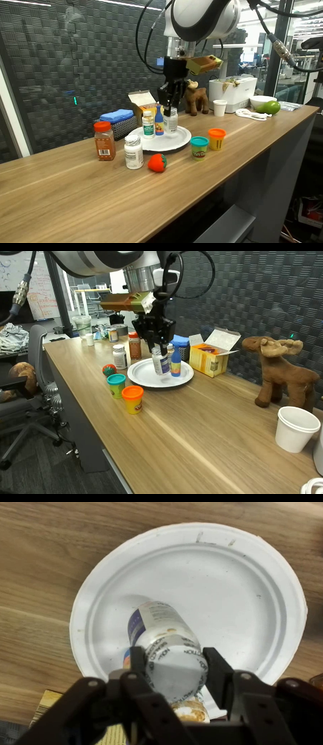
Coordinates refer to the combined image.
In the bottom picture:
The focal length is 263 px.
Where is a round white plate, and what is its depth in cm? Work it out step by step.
Location: (228, 604)
Edges: (75, 599), (306, 605)
Apparent size = sqrt((306 - 75)^2 + (605 - 599)^2) = 231 px
Physical size ≈ 20.2 cm
Depth = focal length * physical size / apparent size = 263 * 20.2 / 231 = 23.0 cm
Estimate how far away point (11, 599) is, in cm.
26.2
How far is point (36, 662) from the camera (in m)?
0.299
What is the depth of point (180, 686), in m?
0.157
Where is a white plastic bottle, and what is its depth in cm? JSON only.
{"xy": [171, 651], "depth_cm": 14.8}
